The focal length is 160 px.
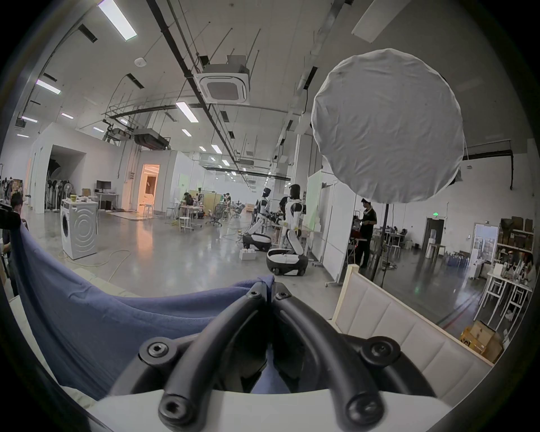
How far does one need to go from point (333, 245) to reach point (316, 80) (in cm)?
422.7

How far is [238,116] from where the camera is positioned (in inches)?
234.87

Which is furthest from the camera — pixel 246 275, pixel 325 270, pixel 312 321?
pixel 325 270

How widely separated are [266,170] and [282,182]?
0.98 meters

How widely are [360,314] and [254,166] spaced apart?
709.9 centimetres

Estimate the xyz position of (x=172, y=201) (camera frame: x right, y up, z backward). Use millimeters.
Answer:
(-4186, 632, -6017)

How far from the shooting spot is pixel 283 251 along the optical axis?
2851mm

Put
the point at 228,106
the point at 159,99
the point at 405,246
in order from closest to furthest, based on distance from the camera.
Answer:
the point at 159,99, the point at 228,106, the point at 405,246

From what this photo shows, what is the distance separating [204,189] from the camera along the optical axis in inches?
266.97

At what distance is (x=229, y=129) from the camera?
6.71 metres

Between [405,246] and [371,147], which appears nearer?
[371,147]

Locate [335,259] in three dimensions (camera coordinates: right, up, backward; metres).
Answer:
(1.157, -0.760, -2.596)

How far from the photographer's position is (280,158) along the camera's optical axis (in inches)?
275.93

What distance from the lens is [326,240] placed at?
321.4cm

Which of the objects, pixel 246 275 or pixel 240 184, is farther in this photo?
pixel 240 184

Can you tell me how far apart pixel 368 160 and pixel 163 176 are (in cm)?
735.6

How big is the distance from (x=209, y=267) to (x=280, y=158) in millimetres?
5889

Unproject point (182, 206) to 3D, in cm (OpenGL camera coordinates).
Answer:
(-324.9, 36.8, -531.7)

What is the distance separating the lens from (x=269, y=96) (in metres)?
4.57

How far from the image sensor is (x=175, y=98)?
3639 mm

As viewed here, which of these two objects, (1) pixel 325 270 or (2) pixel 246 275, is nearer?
(2) pixel 246 275

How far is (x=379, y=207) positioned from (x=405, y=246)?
2.90 m

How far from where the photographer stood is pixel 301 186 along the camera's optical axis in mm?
5817
